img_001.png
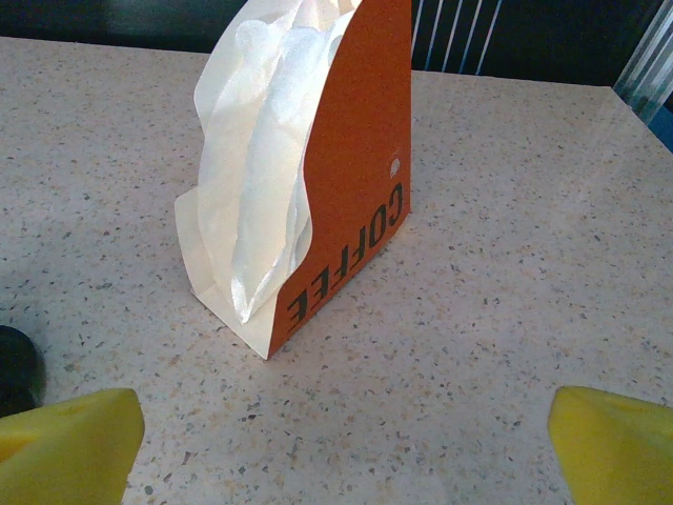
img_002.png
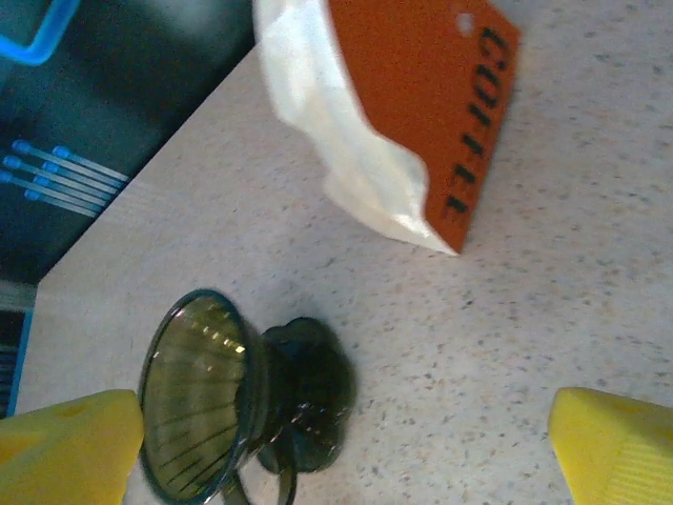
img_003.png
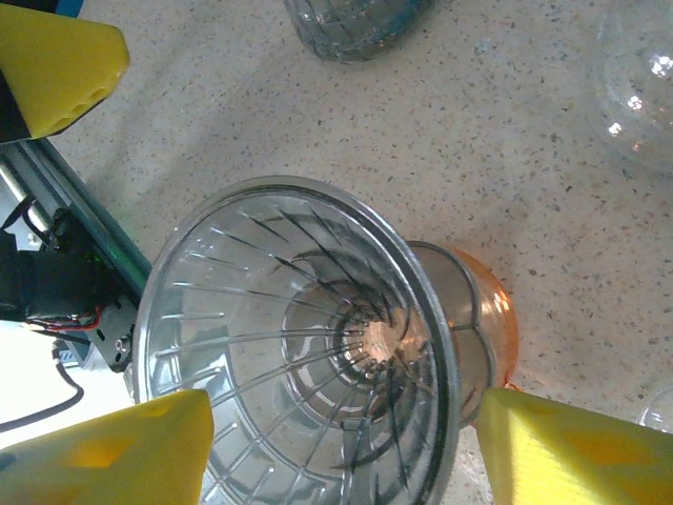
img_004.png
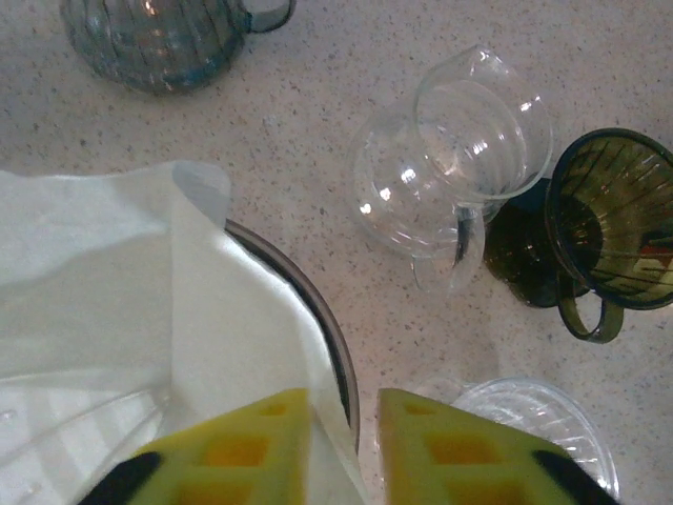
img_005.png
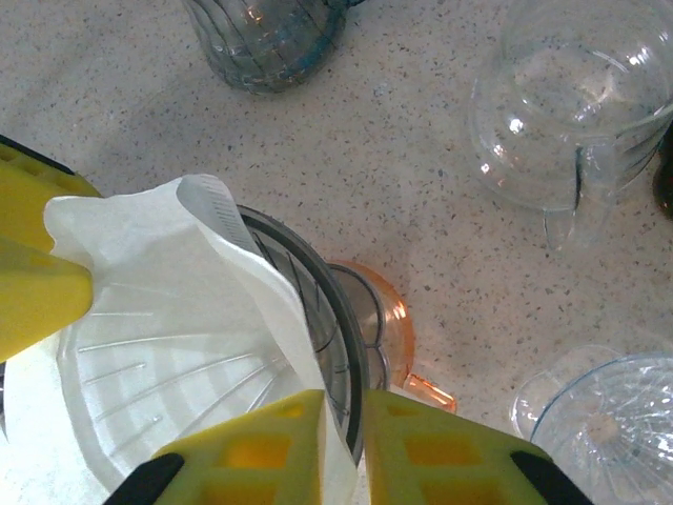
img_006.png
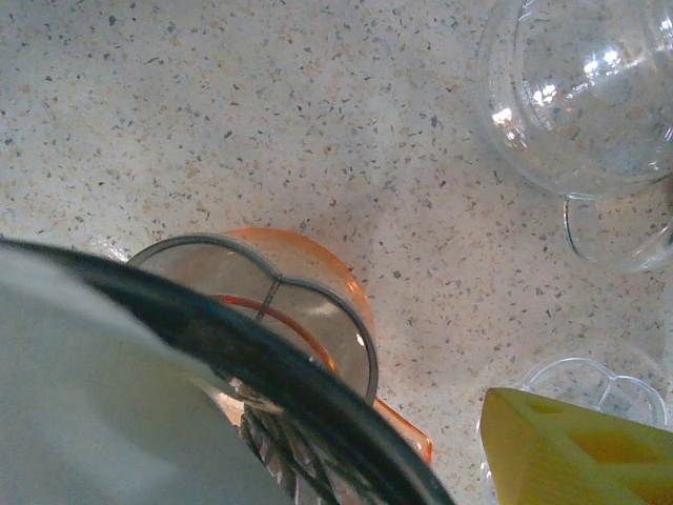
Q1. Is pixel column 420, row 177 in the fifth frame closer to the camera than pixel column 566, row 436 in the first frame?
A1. no

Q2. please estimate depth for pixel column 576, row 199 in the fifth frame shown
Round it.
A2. approx. 7 inches

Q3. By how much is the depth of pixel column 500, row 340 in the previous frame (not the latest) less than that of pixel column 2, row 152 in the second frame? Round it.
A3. 11 inches

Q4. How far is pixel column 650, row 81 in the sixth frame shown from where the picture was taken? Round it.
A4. approx. 8 inches

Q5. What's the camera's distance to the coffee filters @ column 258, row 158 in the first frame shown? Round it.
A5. approx. 6 inches

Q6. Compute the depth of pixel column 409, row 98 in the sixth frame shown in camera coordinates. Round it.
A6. approx. 8 inches

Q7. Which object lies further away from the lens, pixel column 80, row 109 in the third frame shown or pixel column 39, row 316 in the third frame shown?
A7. pixel column 39, row 316 in the third frame shown

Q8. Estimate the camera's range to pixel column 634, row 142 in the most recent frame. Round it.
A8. approx. 8 inches

